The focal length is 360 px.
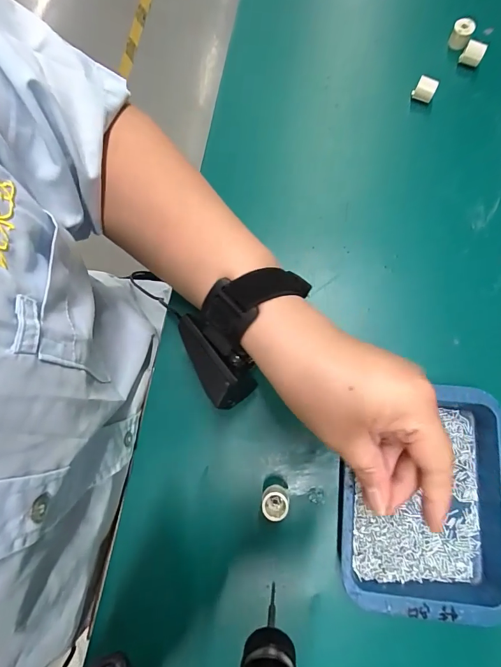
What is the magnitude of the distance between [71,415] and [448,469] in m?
0.195

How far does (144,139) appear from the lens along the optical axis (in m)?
0.254

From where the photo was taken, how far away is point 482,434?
284 millimetres

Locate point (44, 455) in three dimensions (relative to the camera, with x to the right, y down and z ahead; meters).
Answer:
(-0.095, 0.056, 0.172)

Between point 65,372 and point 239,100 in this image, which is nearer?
point 65,372

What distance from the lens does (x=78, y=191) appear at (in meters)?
0.228

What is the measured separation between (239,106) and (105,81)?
3.637ft

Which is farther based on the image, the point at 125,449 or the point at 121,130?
the point at 125,449

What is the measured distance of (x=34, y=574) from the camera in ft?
0.601

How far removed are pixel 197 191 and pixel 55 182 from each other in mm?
88

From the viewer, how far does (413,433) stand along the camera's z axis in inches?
7.33

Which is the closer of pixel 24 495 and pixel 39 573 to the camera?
pixel 24 495

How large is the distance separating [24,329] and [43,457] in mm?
60

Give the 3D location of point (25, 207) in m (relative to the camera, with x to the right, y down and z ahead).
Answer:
(-0.108, -0.061, 0.174)

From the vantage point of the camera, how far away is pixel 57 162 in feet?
0.681

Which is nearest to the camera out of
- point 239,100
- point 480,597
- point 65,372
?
point 65,372

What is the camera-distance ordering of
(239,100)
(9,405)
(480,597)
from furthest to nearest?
(239,100) → (480,597) → (9,405)

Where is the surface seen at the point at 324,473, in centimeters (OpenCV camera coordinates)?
(6.1, 11.4, 29.7)

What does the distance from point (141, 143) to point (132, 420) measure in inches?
8.34

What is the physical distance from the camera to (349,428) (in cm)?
19.8

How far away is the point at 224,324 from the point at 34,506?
0.417 ft

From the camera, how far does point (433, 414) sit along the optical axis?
181 mm

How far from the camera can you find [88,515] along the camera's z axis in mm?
240
